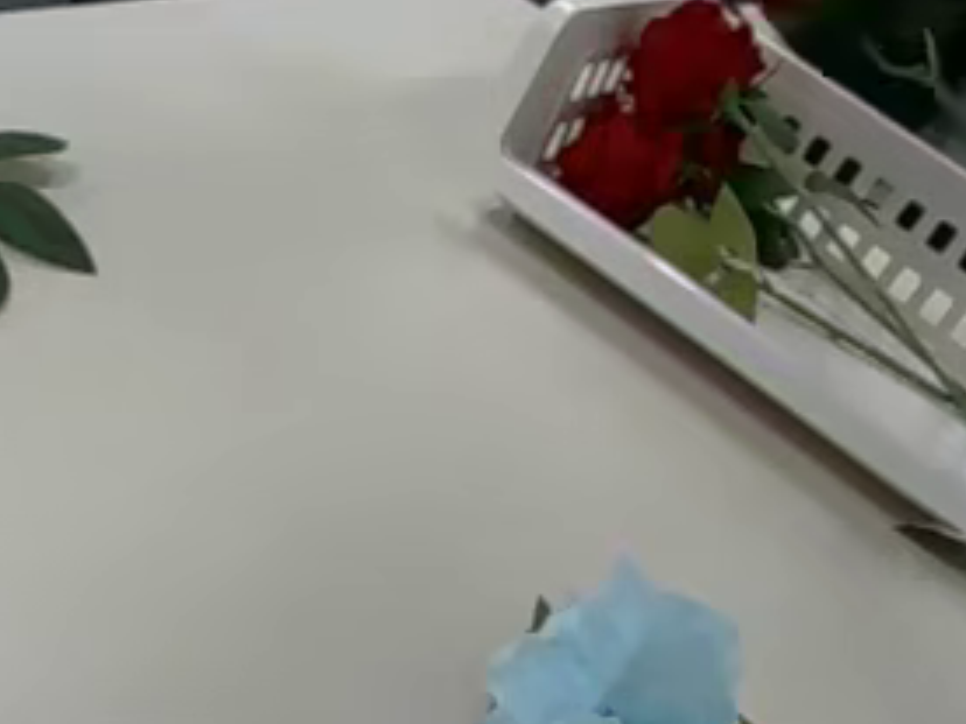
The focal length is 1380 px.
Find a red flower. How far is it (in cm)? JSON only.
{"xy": [680, 68], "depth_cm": 78.4}
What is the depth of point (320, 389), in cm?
56.7
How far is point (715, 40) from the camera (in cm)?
77.6
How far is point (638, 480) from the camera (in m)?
0.627
